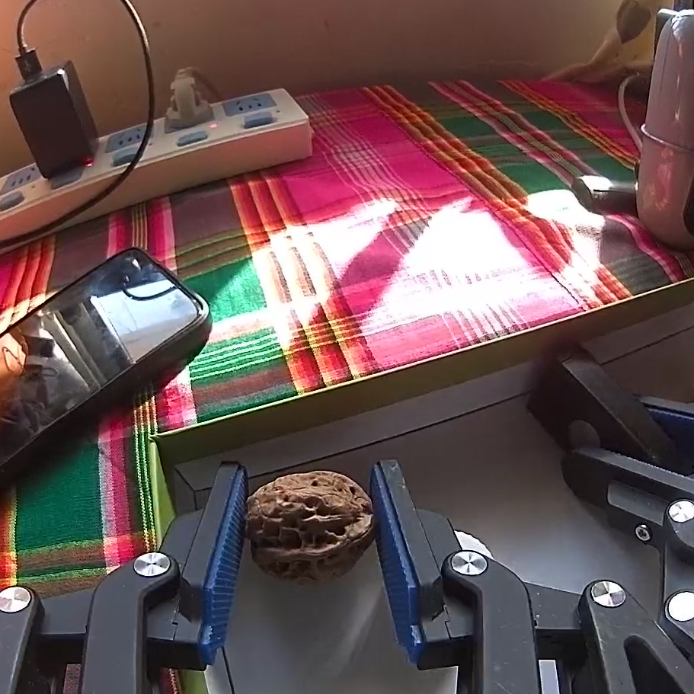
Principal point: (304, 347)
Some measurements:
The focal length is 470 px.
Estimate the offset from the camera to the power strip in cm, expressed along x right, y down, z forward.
(-3.1, -13.2, 25.2)
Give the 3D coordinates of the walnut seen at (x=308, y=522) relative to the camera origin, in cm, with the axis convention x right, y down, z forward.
(0.0, 3.6, 9.7)
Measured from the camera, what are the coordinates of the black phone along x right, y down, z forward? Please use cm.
(-7.2, -1.1, 17.8)
